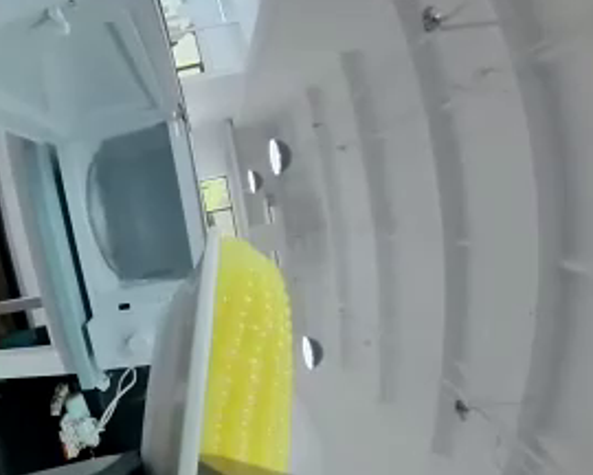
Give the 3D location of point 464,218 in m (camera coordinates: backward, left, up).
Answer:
(-3.752, -1.806, 0.229)

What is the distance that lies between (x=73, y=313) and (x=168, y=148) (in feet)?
1.135

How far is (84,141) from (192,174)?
0.206 m

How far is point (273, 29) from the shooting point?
4.135 meters

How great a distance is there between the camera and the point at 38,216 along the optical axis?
17.16 inches

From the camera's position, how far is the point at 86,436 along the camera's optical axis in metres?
0.816

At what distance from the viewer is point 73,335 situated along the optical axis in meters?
0.462

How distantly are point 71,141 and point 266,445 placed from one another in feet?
1.876

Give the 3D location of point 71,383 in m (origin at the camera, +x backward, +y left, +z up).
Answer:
(-0.826, 0.701, -0.473)

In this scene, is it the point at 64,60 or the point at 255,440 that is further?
the point at 64,60

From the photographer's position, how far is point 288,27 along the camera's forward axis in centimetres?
412.3

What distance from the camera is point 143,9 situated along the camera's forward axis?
0.223 m

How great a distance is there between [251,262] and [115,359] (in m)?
0.502

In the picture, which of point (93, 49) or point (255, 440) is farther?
point (93, 49)

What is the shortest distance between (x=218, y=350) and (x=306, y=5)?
14.886ft

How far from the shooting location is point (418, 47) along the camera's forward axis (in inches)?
147.31

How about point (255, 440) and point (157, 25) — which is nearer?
point (255, 440)

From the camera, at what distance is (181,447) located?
0.075 metres

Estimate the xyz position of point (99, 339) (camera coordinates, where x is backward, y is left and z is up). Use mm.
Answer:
(-477, 327, -173)

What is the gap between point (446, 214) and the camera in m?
3.958

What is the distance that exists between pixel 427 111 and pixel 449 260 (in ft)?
5.407
